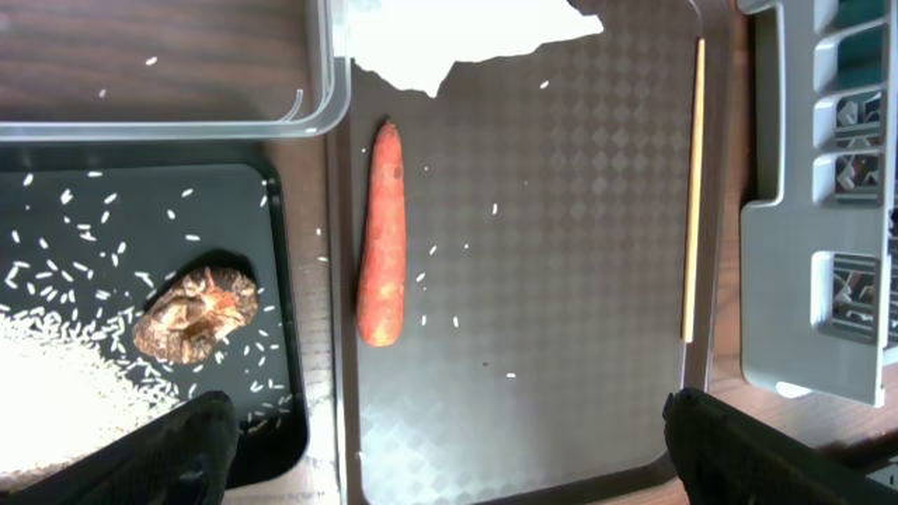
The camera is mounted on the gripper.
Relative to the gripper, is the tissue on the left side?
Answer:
yes
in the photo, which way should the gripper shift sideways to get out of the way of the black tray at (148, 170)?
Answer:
right
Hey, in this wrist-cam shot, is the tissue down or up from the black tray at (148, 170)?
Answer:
up
